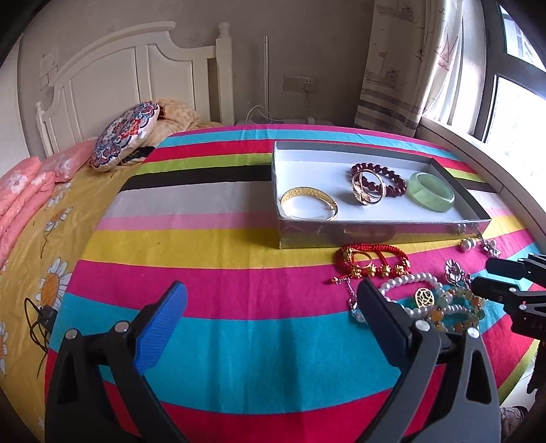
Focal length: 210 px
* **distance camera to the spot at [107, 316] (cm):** 12.1
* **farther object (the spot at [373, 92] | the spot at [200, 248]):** spot at [373, 92]
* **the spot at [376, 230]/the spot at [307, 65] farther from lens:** spot at [307, 65]
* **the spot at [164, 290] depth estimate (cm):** 14.6
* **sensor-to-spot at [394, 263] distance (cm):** 16.4
